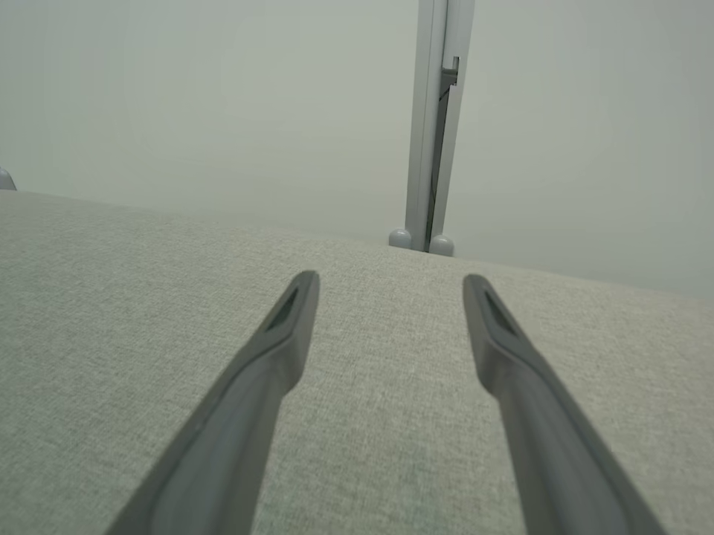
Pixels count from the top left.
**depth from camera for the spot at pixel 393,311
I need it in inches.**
8.8 inches from the camera.

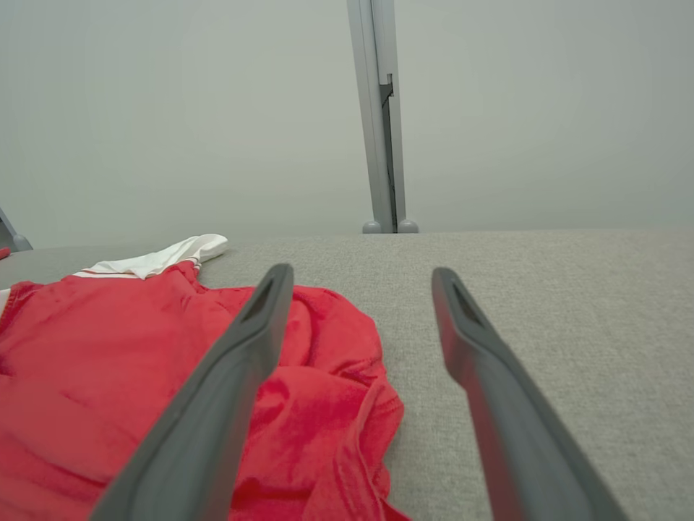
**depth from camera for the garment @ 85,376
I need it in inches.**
9.6 inches from the camera.

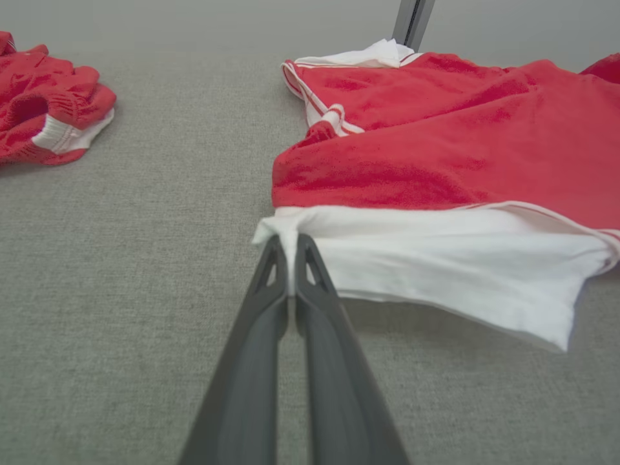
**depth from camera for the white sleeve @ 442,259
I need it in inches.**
4.6 inches from the camera.

